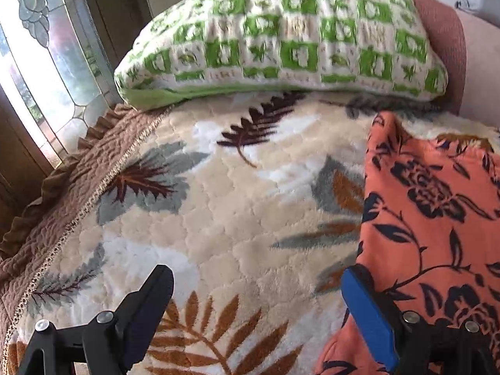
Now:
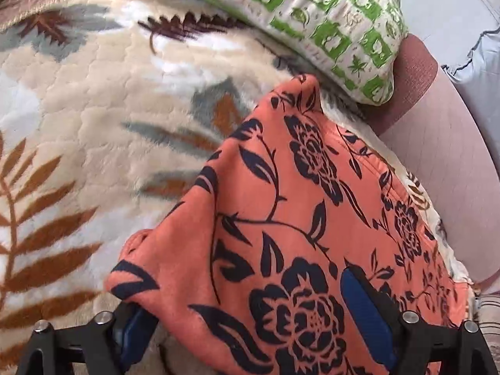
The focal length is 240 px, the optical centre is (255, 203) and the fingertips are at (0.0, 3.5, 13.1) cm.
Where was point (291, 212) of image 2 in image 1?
[434, 255]
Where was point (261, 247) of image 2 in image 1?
[423, 296]
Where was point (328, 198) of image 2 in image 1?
[454, 221]
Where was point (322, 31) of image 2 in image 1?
[365, 62]
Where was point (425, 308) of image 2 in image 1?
out of view
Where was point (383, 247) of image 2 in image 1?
out of view
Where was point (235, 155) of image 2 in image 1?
[375, 237]
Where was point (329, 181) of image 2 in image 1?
[449, 203]
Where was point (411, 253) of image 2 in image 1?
out of view
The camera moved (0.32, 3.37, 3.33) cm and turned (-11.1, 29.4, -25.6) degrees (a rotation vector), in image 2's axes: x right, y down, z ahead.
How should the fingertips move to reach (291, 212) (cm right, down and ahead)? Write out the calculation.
In image 1: (434, 255)
Lens distortion: too large to triangulate
Depth by eye ≈ 14.4 cm
Right of the camera = (x - centre x) · depth / focal length = (291 - 255) · 14.4 / 240 = 2.2 cm
Down from the camera = (y - centre y) · depth / focal length = (212 - 203) · 14.4 / 240 = 0.5 cm
From the fingertips = (right, down, depth) - fingertips = (2.2, 0.5, 14.4) - (0.0, 3.5, 13.1) = (2.2, -3.0, 1.3) cm
Between the fingers? no
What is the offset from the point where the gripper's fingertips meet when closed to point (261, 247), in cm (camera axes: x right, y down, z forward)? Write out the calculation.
In image 1: (423, 296)
Lens distortion: too large to triangulate
Depth by eye ≈ 12.4 cm
Right of the camera = (x - centre x) · depth / focal length = (261 - 255) · 12.4 / 240 = 0.3 cm
Down from the camera = (y - centre y) · depth / focal length = (247 - 203) · 12.4 / 240 = 2.3 cm
From the fingertips = (right, down, depth) - fingertips = (0.3, 2.3, 12.4) - (0.0, 3.5, 13.1) = (0.3, -1.2, -0.7) cm
Between the fingers? maybe
